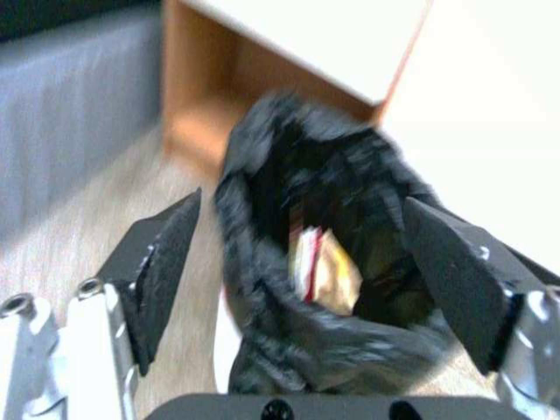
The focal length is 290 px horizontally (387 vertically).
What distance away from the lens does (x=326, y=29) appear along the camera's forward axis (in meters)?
0.398

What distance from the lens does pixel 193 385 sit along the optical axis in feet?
1.347

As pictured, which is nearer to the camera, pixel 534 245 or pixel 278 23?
pixel 278 23

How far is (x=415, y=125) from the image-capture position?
733 mm

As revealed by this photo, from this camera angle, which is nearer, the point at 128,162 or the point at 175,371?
the point at 175,371

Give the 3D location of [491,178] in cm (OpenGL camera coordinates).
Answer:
(54.7, 5.9, -73.0)

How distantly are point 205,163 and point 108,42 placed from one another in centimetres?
23.9

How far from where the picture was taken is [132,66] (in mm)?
576

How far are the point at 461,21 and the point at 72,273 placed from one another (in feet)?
2.788

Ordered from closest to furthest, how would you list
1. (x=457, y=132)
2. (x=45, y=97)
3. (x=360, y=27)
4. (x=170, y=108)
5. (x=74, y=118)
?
1. (x=360, y=27)
2. (x=45, y=97)
3. (x=74, y=118)
4. (x=170, y=108)
5. (x=457, y=132)

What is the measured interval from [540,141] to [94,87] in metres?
0.957

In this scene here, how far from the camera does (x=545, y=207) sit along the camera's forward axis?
2.355 ft

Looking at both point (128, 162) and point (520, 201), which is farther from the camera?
point (520, 201)

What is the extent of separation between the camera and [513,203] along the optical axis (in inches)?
29.00

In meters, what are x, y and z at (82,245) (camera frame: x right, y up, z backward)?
(-0.346, -0.048, -0.497)

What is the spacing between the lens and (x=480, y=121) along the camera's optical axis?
0.686m

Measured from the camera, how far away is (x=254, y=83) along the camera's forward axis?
0.753m

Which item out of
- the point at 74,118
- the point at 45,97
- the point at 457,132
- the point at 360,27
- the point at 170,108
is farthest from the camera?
the point at 457,132

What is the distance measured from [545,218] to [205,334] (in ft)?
2.811

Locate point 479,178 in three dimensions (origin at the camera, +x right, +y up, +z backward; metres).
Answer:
(0.522, 0.061, -0.737)

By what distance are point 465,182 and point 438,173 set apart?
6.9 centimetres

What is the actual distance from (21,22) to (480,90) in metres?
0.875

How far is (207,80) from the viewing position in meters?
0.681
